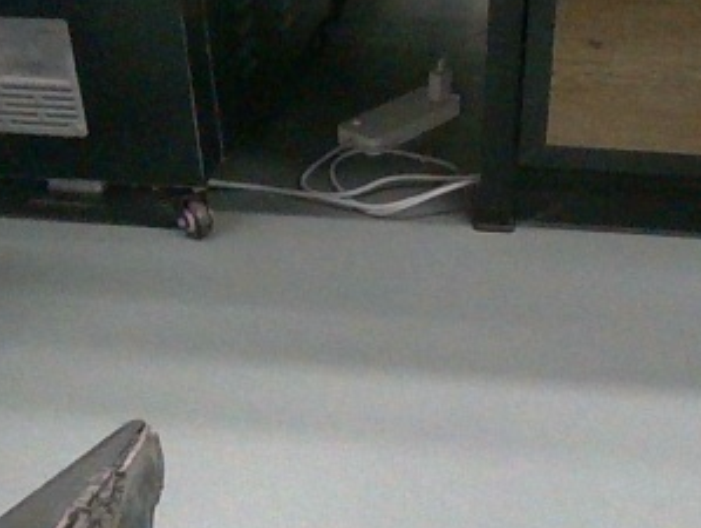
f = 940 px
[request] Can you see whether pixel x=92, y=498 or pixel x=230, y=228 is farther from the camera? Format: JSON
[reply] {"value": "pixel x=230, y=228"}
[request] Between pixel x=392, y=219 and pixel x=26, y=505, which is nearer the lens? Format: JSON
[reply] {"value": "pixel x=26, y=505"}
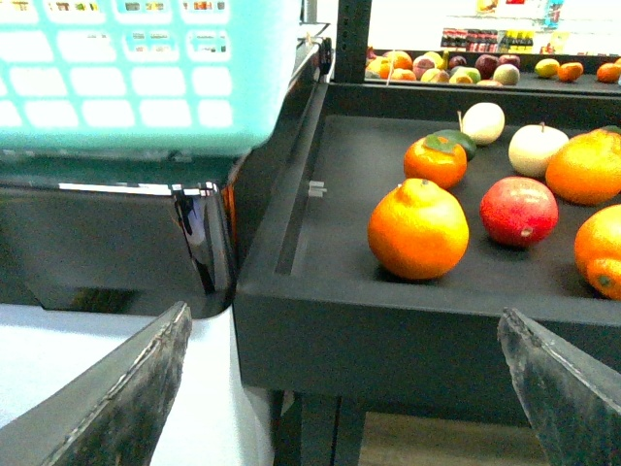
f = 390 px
[request] Can you see whether pixel x=123, y=417 or pixel x=36, y=83 is farther from the camera? Format: JSON
[reply] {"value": "pixel x=36, y=83"}
[request] Between pixel x=212, y=17 and pixel x=147, y=319, which is nearer the lens? Format: JSON
[reply] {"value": "pixel x=212, y=17"}
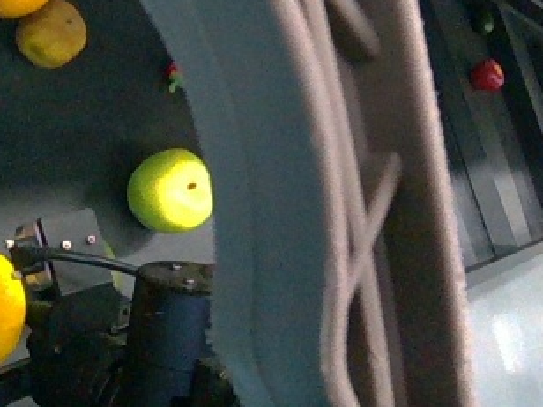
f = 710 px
[request] Can you see whether pixel x=230, y=245 or pixel x=159, y=127 is farther from the camera? Format: JSON
[reply] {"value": "pixel x=159, y=127"}
[request] Between pixel x=7, y=127 and pixel x=67, y=289, which is nearer the lens? Format: JSON
[reply] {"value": "pixel x=67, y=289"}
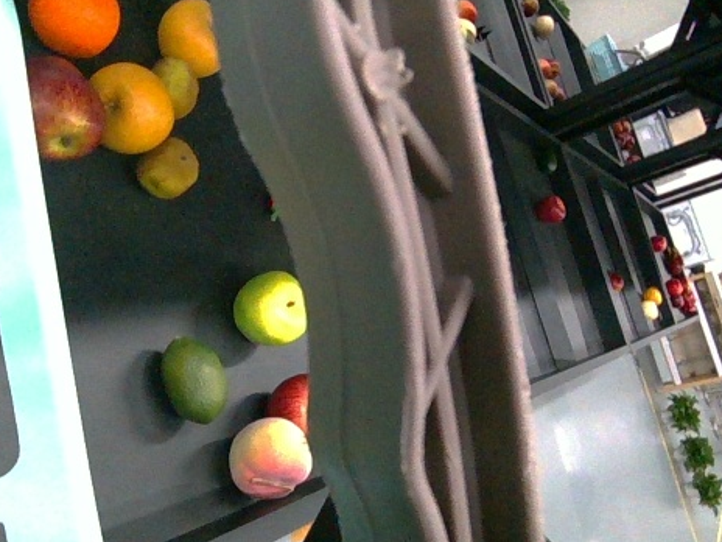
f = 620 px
[request] Can you see whether pixel x=11, y=217 or pixel x=86, y=103 is farther from the camera? Format: JSON
[reply] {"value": "pixel x=86, y=103"}
[request] Between pixel x=24, y=125 and pixel x=137, y=279, which is nearer the lens? Format: JSON
[reply] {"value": "pixel x=24, y=125"}
